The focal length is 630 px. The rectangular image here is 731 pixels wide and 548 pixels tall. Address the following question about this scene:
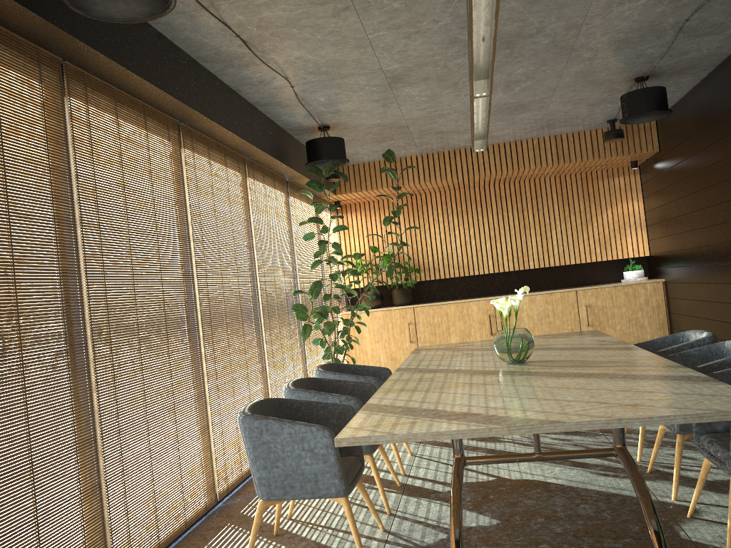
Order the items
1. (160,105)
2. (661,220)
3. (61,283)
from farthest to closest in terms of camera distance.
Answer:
(661,220) → (160,105) → (61,283)

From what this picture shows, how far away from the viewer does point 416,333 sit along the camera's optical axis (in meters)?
9.92

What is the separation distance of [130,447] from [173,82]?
2.50m

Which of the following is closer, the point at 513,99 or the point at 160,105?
the point at 160,105

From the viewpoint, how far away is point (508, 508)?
4267mm

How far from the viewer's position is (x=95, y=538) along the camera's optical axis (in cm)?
346

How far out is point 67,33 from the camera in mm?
3305

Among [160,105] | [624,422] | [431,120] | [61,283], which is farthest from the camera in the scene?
[431,120]

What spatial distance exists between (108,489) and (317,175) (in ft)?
14.1

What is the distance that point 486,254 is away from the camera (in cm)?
1051

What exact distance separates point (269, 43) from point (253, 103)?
4.71 ft

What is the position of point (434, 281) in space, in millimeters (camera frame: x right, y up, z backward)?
(1159, -126, -10655)

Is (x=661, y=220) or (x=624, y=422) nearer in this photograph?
(x=624, y=422)

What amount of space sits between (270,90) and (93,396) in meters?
3.32

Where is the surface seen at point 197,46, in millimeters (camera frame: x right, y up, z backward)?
(-1239, 1681, -4667)

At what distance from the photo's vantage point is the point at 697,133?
24.1 feet

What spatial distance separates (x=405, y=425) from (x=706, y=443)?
1922mm

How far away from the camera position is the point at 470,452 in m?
5.75

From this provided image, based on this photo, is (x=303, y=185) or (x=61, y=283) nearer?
(x=61, y=283)

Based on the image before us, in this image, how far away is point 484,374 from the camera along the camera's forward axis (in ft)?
13.8

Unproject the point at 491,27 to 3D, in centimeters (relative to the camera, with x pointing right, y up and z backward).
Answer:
(67, 132, -338)

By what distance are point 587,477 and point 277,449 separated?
248cm

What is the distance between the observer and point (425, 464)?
5.52 metres
